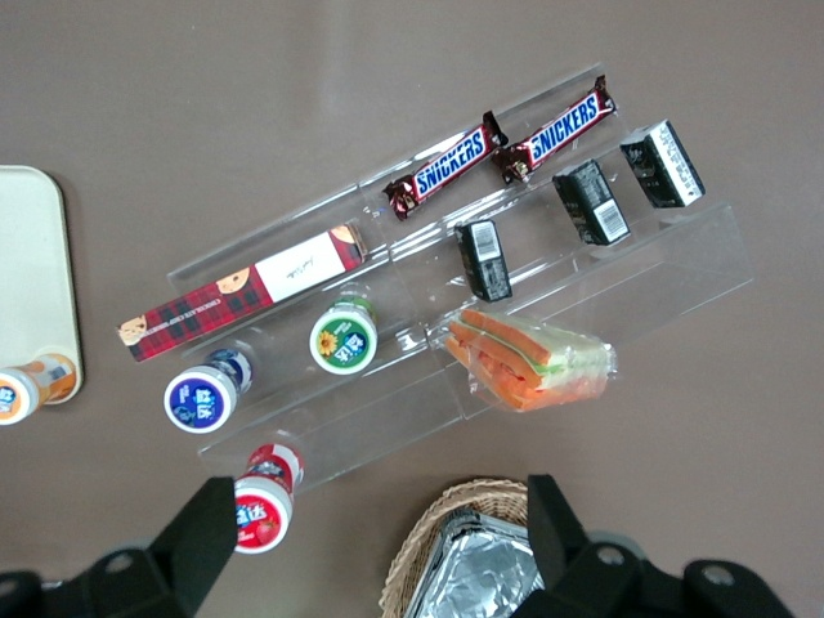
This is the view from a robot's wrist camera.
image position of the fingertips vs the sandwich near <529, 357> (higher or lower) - Lower.
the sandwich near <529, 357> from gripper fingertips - 7.9 in.
